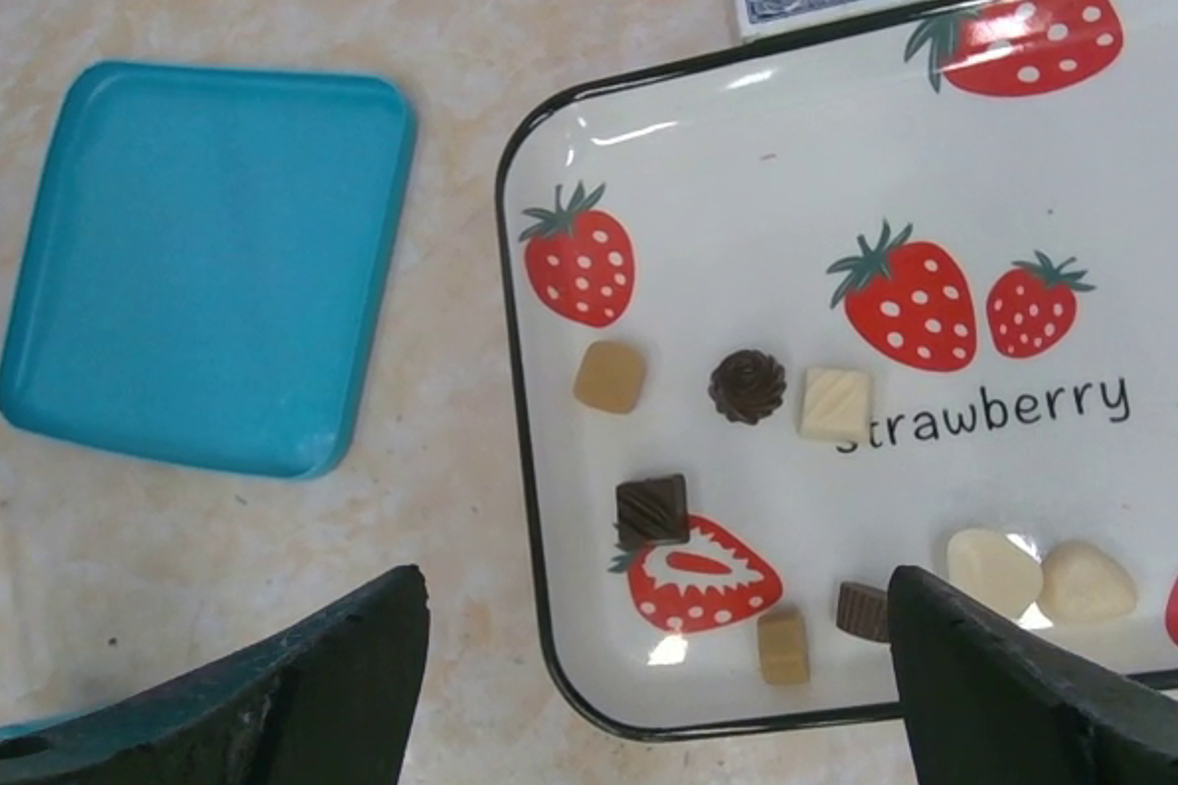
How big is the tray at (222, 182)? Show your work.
Real size ~ 18.9 cm
Edges: (163, 459), (246, 71)
Size in the image = sqrt((246 - 163)**2 + (459 - 71)**2) = 397 px
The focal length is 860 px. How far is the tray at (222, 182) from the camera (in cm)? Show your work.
Depth = focal length * real size / size in the image = 860 * 18.9 / 397 = 40.9 cm
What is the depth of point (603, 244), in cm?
35.9
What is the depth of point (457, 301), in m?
0.37
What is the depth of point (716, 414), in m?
0.34
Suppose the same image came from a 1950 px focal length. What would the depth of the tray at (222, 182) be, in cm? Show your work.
Depth = focal length * real size / size in the image = 1950 * 18.9 / 397 = 92.8 cm
